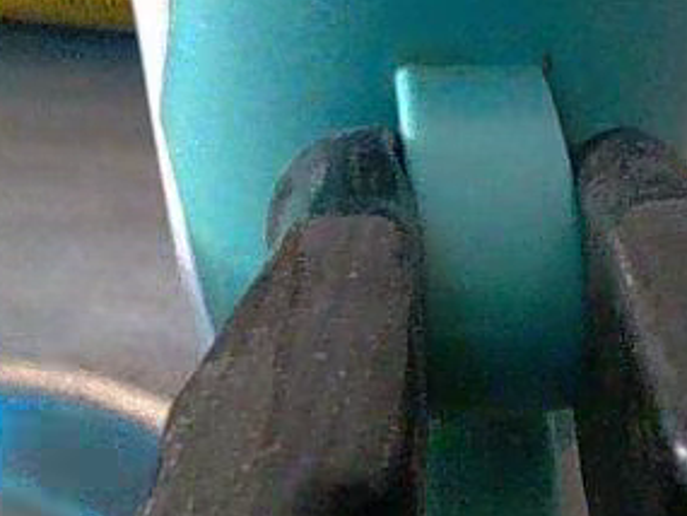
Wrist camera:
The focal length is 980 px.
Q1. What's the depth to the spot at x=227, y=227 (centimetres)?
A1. ~13.3 cm

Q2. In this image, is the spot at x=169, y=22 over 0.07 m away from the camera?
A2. yes

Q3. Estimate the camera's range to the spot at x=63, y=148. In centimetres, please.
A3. ~26.9 cm

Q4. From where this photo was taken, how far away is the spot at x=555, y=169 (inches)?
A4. ~3.4 in

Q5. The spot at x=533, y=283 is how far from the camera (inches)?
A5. ~3.2 in

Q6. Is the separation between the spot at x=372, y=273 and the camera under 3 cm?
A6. no

